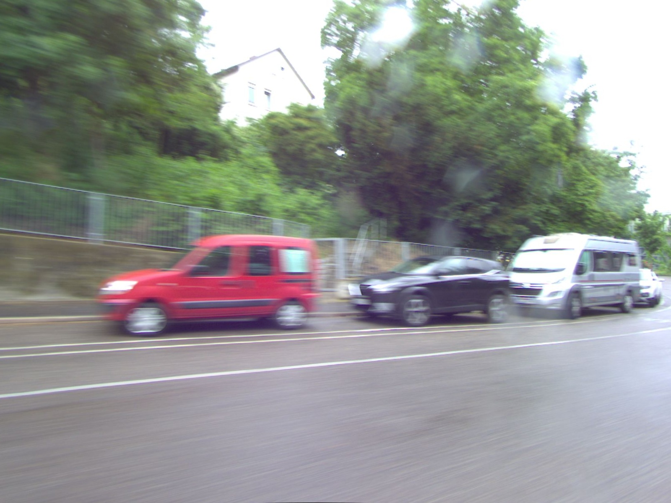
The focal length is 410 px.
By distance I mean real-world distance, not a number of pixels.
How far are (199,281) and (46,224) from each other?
5.18m

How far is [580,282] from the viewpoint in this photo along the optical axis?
12.5 meters

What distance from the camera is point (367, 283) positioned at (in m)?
9.48

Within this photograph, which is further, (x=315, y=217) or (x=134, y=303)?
(x=315, y=217)

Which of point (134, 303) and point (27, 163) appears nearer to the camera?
point (134, 303)

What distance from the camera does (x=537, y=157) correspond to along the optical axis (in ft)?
51.3

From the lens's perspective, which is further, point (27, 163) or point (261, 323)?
point (27, 163)

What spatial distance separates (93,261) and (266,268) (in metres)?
4.68

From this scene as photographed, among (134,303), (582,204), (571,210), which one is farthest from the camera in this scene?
(571,210)

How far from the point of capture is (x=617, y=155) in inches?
887

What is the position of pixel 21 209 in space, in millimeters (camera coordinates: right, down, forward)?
(-7775, -1006, 9875)

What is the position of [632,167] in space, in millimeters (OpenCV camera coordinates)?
(17033, -4658, 24585)

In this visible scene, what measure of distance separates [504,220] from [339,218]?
21.6 feet

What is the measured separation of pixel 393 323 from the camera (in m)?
8.73

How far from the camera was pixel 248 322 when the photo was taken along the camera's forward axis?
7.80 m

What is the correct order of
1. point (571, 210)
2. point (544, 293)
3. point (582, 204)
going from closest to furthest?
point (544, 293) < point (582, 204) < point (571, 210)

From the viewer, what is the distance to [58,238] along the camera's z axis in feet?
30.5

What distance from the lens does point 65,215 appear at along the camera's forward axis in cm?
1019

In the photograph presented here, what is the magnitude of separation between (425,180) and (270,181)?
19.9 feet

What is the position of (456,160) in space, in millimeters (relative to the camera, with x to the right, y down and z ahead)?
(4378, -3163, 15176)

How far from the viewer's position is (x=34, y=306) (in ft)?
26.0

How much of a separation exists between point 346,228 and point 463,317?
8.79 metres

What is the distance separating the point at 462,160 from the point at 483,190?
1435 millimetres
